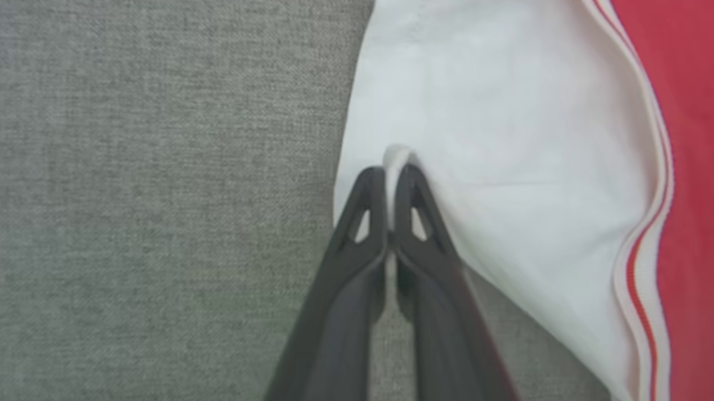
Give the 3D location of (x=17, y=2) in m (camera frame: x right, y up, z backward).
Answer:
(-0.086, 0.050, -0.114)

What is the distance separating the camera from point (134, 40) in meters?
0.120

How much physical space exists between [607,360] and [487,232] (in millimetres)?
55

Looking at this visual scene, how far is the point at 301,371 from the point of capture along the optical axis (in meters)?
0.064

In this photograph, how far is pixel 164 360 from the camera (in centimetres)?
12.9

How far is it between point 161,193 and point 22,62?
4.7cm

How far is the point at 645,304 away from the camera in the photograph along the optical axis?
0.146 meters

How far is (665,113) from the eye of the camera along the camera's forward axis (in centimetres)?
14.7

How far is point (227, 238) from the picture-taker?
0.129 m

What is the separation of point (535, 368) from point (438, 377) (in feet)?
0.330

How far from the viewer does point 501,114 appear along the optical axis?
0.137 meters

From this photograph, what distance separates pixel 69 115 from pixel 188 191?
0.035 m

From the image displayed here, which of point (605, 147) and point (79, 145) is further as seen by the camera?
point (605, 147)

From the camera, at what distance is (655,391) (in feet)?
0.473

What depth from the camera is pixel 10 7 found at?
114 millimetres

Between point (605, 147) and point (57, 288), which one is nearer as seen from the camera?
point (57, 288)

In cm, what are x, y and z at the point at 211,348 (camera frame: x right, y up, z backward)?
(-3.9, -3.9, -13.1)

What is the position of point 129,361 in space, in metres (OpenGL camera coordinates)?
(-0.059, -0.041, -0.127)

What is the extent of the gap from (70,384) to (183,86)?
0.267 feet

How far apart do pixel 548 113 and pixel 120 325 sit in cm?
13.4
